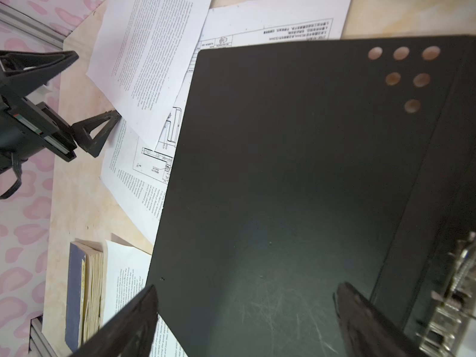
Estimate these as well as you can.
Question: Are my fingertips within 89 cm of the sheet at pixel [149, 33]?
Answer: Yes.

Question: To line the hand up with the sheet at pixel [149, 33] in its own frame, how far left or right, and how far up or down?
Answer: Left: 14.1 cm and up: 13.7 cm.

